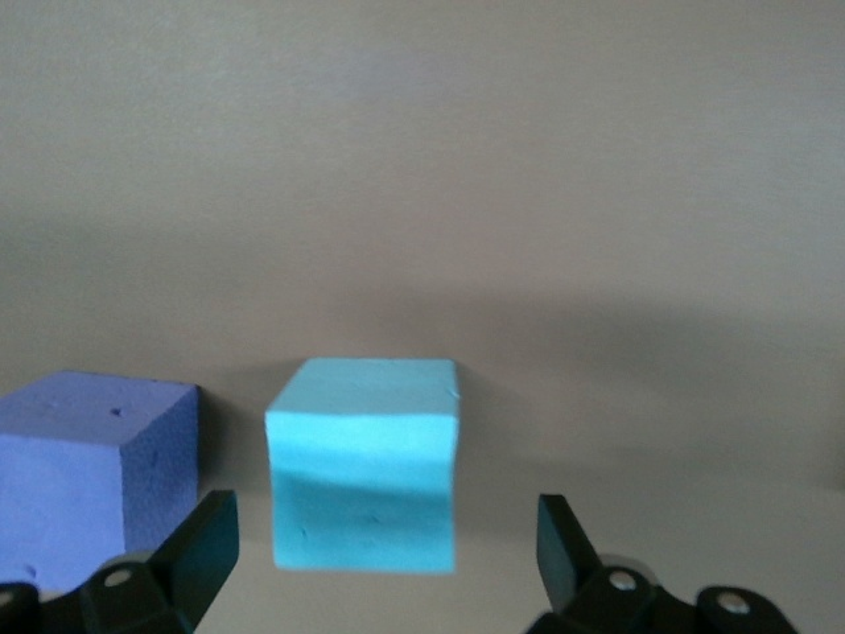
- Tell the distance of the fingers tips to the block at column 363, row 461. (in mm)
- around 17 mm
